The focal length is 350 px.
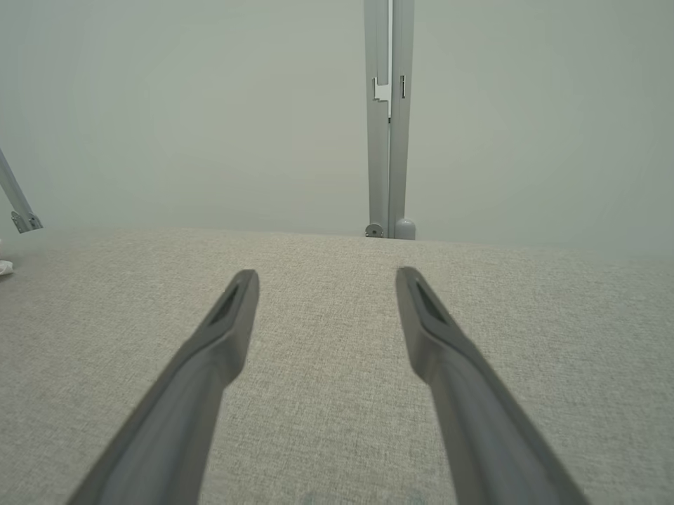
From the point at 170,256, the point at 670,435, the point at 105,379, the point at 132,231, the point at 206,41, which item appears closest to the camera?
the point at 670,435

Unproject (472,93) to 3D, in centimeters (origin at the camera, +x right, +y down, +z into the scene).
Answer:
(21.7, -25.4, 56.1)

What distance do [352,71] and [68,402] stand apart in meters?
0.575

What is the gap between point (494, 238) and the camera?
67.4 centimetres

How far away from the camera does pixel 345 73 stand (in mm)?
575

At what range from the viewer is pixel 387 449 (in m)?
0.177

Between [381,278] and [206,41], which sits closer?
[381,278]

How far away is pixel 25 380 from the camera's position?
22.4 centimetres

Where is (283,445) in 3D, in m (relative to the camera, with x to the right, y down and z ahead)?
(-0.028, 0.102, 0.181)

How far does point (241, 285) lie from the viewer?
99mm

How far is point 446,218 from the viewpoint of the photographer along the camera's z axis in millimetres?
677

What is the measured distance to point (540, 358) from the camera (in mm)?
224

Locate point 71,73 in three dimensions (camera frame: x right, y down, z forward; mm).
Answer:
(-559, -379, 675)

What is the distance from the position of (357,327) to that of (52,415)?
0.206m

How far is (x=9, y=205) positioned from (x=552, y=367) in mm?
1245

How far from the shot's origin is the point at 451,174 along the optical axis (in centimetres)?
63.4

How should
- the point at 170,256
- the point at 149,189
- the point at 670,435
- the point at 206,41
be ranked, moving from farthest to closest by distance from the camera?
the point at 149,189, the point at 206,41, the point at 170,256, the point at 670,435

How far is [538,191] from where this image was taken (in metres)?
0.613

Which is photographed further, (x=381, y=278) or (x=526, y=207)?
(x=526, y=207)

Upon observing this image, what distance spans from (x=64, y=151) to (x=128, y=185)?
0.182 meters

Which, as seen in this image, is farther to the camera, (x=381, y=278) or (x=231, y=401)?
(x=381, y=278)

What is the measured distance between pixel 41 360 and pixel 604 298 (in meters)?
0.432

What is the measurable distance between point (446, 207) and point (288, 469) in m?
0.581
